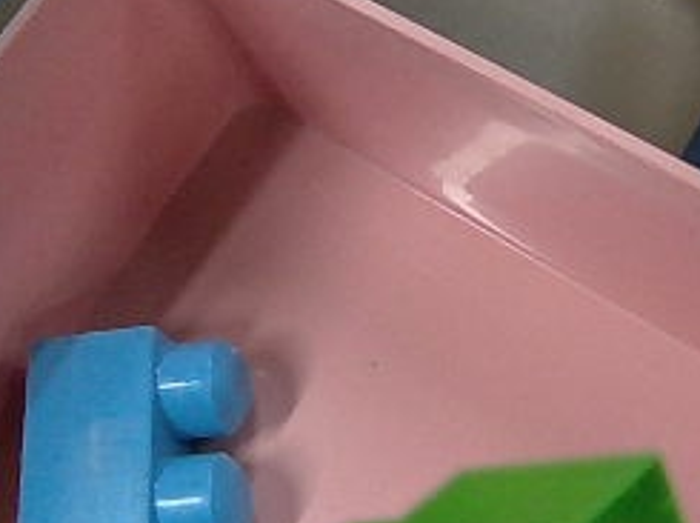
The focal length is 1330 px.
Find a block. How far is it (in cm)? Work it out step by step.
Position in the image: (127, 492)
Endpoints: (21, 511), (252, 511)
Span in pixels = 252 - 21 = 231 px
True span ~ 6.2 cm
Depth = focal length * true span / span in pixels = 1330 * 6.2 / 231 = 35.7 cm
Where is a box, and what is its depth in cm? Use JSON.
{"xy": [455, 275], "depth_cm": 38.8}
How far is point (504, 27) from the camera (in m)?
0.420
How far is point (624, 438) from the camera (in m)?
0.358
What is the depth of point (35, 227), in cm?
37.7
